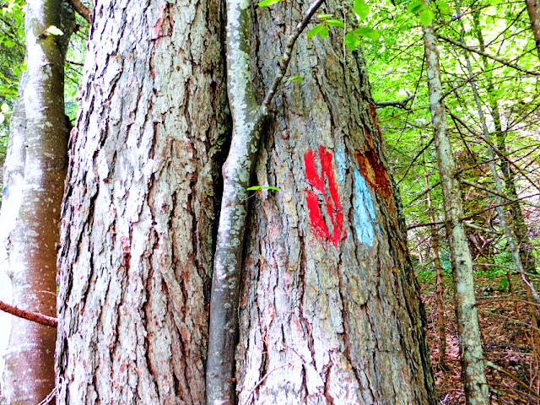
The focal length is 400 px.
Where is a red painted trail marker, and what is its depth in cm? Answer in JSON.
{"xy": [327, 197], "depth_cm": 77.4}
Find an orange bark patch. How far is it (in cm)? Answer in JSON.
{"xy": [375, 173], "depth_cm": 85.3}
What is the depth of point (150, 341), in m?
0.71
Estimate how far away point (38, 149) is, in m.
1.13
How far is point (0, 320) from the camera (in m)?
1.15
